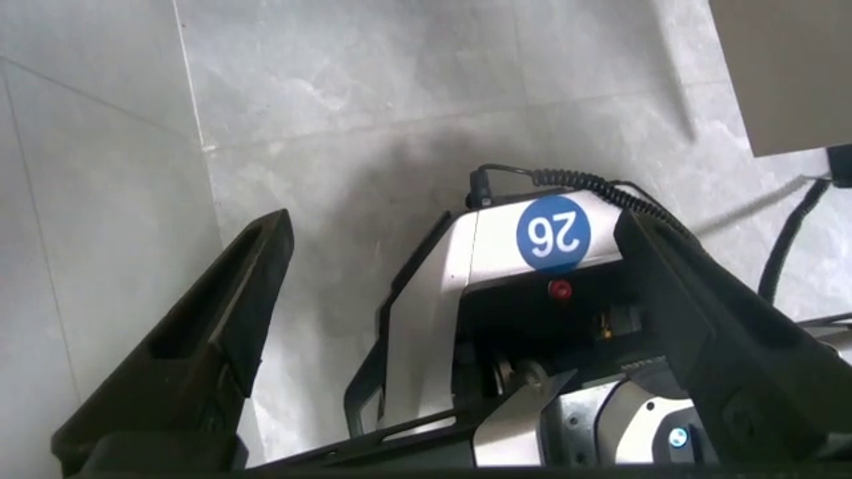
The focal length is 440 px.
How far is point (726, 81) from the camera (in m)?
0.823
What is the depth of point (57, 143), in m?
0.345
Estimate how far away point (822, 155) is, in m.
0.878
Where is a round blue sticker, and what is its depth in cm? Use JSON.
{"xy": [554, 230], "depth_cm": 53.4}
